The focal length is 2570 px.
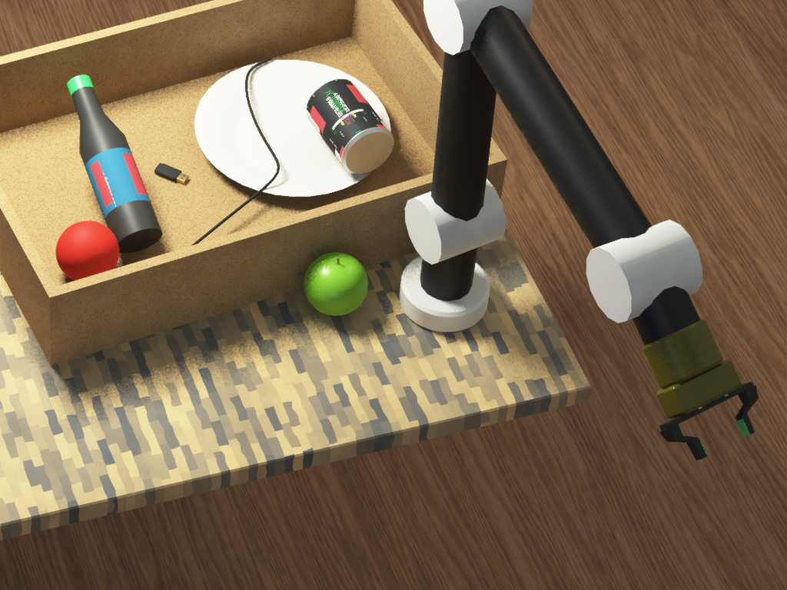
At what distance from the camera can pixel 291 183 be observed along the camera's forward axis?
3.25 m

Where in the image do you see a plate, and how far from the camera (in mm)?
[278,124], 3330 mm

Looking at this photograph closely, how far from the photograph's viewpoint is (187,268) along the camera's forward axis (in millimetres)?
3021

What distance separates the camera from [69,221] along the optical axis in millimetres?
3188

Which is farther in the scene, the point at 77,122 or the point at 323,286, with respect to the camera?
the point at 77,122

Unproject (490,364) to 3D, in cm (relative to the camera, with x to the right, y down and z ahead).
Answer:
(11.7, 8.4, 309.2)

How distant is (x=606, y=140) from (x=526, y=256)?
0.32 meters

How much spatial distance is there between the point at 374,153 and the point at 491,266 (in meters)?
0.21

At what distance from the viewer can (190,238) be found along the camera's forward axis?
3186 millimetres

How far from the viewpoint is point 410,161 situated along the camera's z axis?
331.0cm

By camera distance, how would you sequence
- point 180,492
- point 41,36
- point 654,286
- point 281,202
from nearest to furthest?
point 654,286
point 180,492
point 281,202
point 41,36

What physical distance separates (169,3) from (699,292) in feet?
3.53

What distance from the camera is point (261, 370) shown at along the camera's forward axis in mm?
3055

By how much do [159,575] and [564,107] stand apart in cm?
121.7

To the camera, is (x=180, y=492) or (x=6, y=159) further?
(x=6, y=159)

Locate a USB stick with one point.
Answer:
(171,173)

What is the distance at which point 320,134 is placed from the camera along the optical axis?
326.4 cm

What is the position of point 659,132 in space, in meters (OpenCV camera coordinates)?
(0.451, -0.276, 4.365)

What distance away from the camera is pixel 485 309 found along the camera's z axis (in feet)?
10.29
